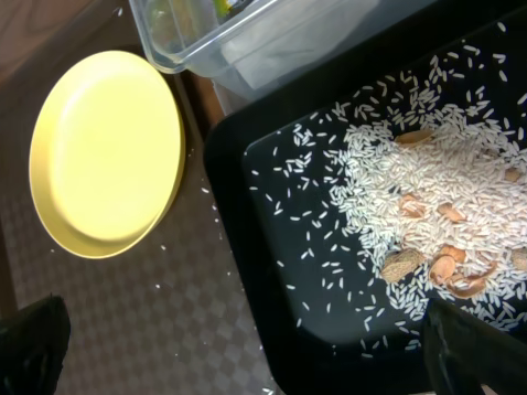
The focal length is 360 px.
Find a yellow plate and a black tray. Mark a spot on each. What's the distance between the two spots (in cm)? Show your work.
Yellow plate: at (107, 147), depth: about 33.1 cm
Black tray: at (318, 365), depth: about 23.9 cm
Difference in the image plane: about 23.7 cm
Depth difference = 33.1 - 23.9 = 9.2 cm
Straight-line distance = sqrt(difference in the image plane^2 + depth difference^2) = sqrt(23.7^2 + 9.2^2) = 25.4 cm
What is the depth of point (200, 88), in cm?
29.4
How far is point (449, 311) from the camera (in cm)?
8.6
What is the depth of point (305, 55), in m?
0.235
